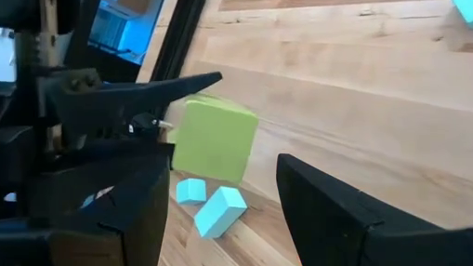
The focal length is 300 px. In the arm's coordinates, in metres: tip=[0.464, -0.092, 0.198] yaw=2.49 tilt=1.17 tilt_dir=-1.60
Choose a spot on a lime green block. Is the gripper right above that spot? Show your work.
Lime green block: pixel (217, 126)
Where the gripper would land: (446, 219)
Gap right in the image ≈ -0.009 m
Gap up in the image ≈ 0.021 m
Image right, in the arm's axes = (cos(yaw), sin(yaw)) = (cos(2.49), sin(2.49)) = (-0.795, 0.606)
Image up, in the arm's axes = (-sin(yaw), cos(yaw)) = (-0.606, -0.795)
Move = gap right * image right + gap up * image up = -0.009 * (-0.795, 0.606) + 0.021 * (-0.606, -0.795) = (-0.006, -0.022) m
Target = tip + move = (0.464, -0.092) + (-0.006, -0.022) = (0.458, -0.114) m
Length of the move = sqrt((-0.006)^2 + (-0.022)^2) = 0.023 m
Lined up (within 0.02 m)? 0.023 >= 0.02, so no
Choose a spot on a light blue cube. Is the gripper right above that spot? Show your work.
Light blue cube: pixel (224, 207)
Where the gripper would land: (446, 219)
Gap right in the image ≈ -0.197 m
Gap up in the image ≈ 0.034 m
Image right, in the arm's axes = (cos(yaw), sin(yaw)) = (cos(2.49), sin(2.49)) = (-0.795, 0.606)
Image up, in the arm's axes = (-sin(yaw), cos(yaw)) = (-0.606, -0.795)
Move = gap right * image right + gap up * image up = -0.197 * (-0.795, 0.606) + 0.034 * (-0.606, -0.795) = (0.136, -0.146) m
Target = tip + move = (0.464, -0.092) + (0.136, -0.146) = (0.600, -0.238) m
Length of the move = sqrt(0.136^2 + (-0.146)^2) = 0.200 m
Lined up (within 0.02 m)? 0.200 >= 0.02, so no
